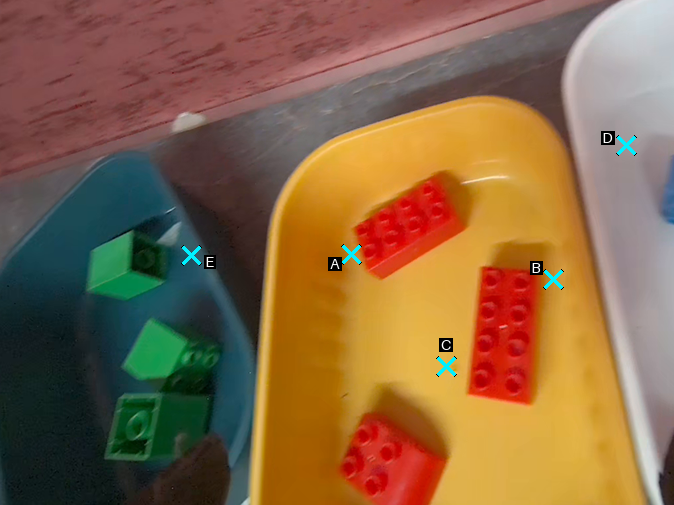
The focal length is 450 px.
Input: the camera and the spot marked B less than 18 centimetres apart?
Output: No.
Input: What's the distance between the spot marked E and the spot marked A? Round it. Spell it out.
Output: Fourteen centimetres.
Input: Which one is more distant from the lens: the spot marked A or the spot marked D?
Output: The spot marked A.
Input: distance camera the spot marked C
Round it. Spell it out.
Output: Twenty-five centimetres.
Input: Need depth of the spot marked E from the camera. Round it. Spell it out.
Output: Thirty-eight centimetres.
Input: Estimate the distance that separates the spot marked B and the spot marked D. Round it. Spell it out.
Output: Nine centimetres.
